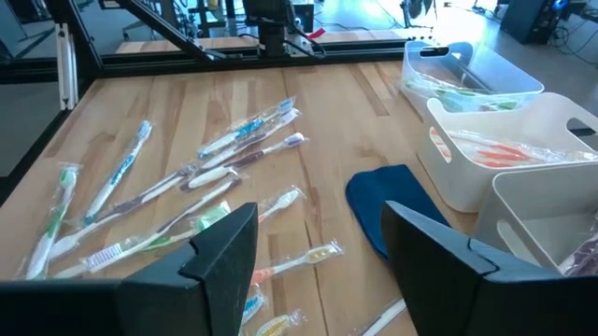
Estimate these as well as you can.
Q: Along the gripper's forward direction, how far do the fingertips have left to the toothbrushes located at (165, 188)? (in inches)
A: 10.0 in along the approach axis.
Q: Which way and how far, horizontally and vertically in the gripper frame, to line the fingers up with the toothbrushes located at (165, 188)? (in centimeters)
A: It's 17.9 cm to the left and 10.7 cm down in the gripper's frame.
